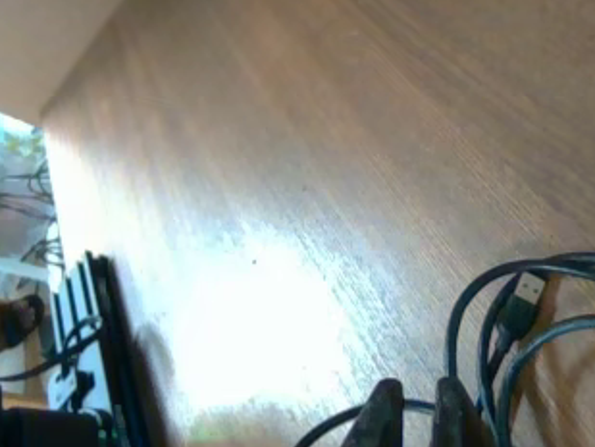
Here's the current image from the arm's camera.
Input: Camera-to-spot at (465, 234) range (millimeters)?
Output: Approximately 341 mm.
Input: Camera distance of the spot at (199, 214) (millimeters)?
Output: Approximately 541 mm.
Input: Relative to the spot at (528, 236), how far back does the spot at (424, 78) sit (millimeters)?
Output: Approximately 92 mm.
Input: distance from camera to the spot at (542, 353) (millimeters)?
Output: Approximately 287 mm.
Input: Distance from the spot at (465, 234) to the spot at (528, 236) (millimeters)?
Output: Approximately 39 mm.
